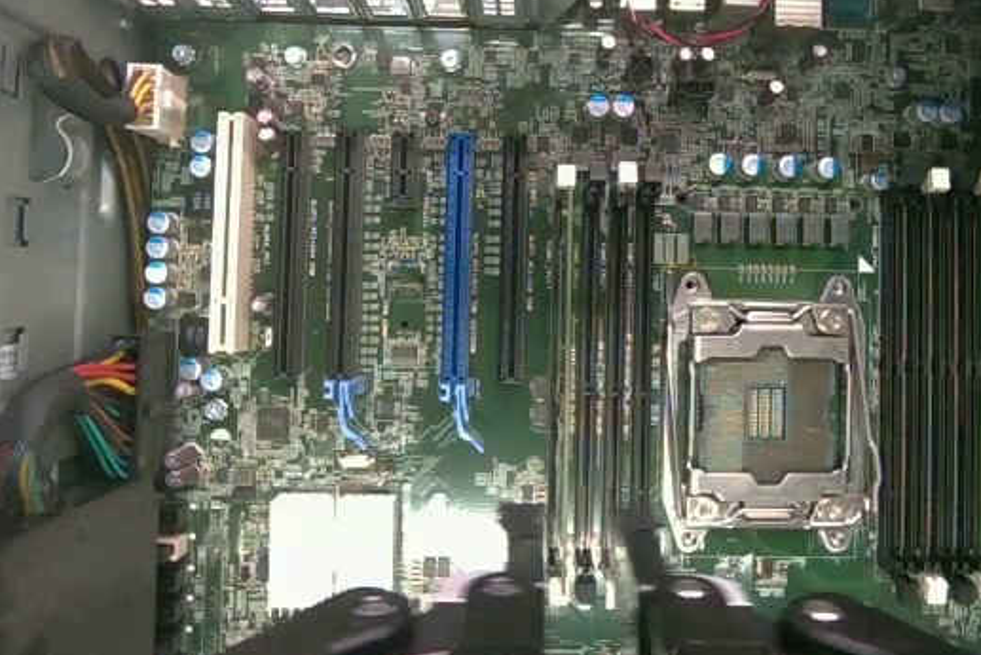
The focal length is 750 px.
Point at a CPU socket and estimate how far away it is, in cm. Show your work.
Location: (769, 447)
Opposite edges: (770, 524), (773, 300)
Size in the image = √((773 − 770)² + (524 − 300)²) = 224 px
Actual size ≈ 8.2 cm
Distance = focal length × actual size ÷ size in the image = 750 × 8.2 ÷ 224 = 27.5 cm
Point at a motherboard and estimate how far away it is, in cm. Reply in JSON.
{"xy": [589, 270], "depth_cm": 28.0}
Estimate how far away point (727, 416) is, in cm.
27.8
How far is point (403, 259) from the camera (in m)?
0.280
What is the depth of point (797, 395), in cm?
27.9
